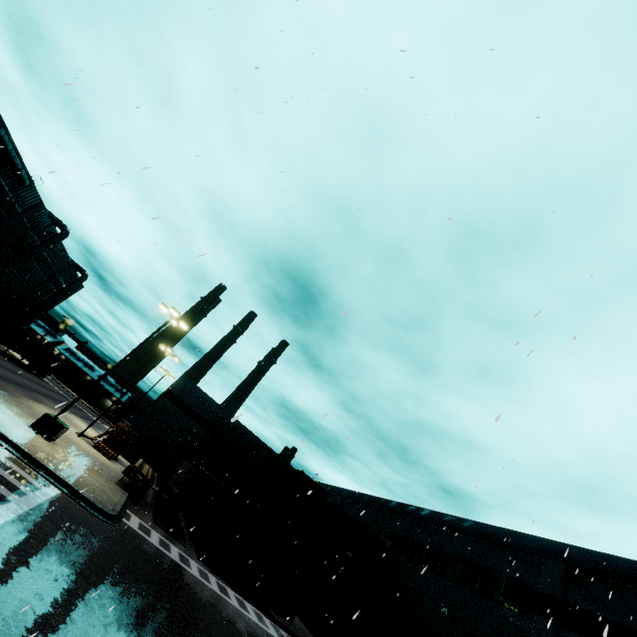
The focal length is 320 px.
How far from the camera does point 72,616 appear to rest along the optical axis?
23.0 ft

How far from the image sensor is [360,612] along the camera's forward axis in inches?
890

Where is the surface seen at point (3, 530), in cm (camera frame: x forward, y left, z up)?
(805, 796, -534)

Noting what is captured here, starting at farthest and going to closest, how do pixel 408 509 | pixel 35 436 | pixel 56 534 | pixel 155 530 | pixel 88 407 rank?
pixel 88 407 → pixel 408 509 → pixel 155 530 → pixel 35 436 → pixel 56 534

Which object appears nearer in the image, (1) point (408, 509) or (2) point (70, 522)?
(2) point (70, 522)

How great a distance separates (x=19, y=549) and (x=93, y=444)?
83.1 ft

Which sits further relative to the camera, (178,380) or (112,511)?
(178,380)

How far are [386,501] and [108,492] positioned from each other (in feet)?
71.5

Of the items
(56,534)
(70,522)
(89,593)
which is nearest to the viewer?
(89,593)

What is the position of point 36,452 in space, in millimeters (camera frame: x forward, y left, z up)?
(14555, 12895, -6118)

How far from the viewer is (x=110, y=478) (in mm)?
21406

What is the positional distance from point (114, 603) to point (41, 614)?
2.94 meters

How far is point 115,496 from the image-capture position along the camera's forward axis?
58.9ft

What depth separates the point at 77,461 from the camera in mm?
18766

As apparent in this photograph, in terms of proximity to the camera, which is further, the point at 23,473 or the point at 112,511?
the point at 112,511

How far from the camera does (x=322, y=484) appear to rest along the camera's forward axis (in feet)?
130

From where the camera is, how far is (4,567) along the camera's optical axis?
6855 millimetres

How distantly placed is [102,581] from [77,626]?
283 cm

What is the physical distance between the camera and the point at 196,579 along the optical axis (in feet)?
52.7

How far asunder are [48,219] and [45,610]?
161ft

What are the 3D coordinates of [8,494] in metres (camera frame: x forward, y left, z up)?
(9.89, 9.63, -5.46)

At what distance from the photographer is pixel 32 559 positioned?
7.81 meters

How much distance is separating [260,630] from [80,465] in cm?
1329
